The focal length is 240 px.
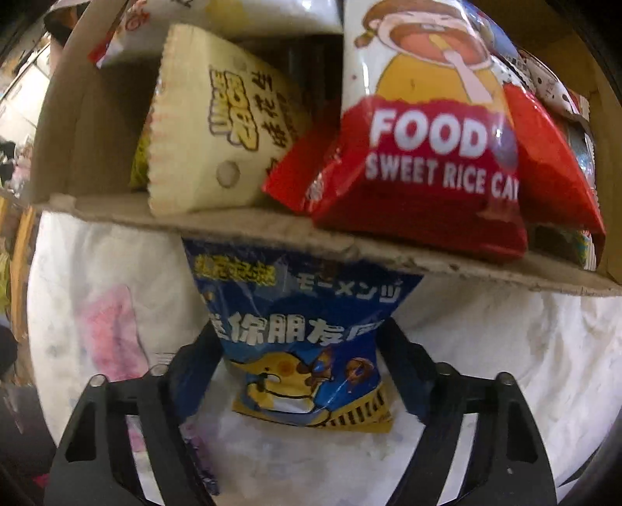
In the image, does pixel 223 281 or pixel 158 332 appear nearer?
pixel 223 281

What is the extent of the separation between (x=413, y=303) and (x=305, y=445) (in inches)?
3.49

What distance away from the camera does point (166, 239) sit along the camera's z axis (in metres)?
0.121

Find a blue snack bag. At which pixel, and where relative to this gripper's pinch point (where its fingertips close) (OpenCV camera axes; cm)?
(307,342), offset (0.1, -0.9, -5.4)

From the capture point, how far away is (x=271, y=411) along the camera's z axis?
87 millimetres

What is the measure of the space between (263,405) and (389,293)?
0.232ft

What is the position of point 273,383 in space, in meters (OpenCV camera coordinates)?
(-0.011, 0.049, 0.084)

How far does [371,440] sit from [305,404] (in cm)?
4.7

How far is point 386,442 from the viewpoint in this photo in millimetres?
90

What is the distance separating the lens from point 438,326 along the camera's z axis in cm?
10.1

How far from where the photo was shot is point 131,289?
11.6 cm

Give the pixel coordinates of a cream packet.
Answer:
(217,128)

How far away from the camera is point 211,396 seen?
3.97 inches

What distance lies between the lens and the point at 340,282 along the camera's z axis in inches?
2.36

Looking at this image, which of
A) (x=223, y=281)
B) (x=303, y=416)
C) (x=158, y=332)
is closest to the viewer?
(x=223, y=281)

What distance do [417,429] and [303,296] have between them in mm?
102

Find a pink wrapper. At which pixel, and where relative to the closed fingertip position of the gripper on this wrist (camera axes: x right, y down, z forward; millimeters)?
[109,331], offset (-123, 9, -19)

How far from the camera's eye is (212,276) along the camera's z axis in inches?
2.40

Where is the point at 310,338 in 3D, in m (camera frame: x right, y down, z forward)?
(0.003, 0.026, 0.074)

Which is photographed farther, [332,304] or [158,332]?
[158,332]
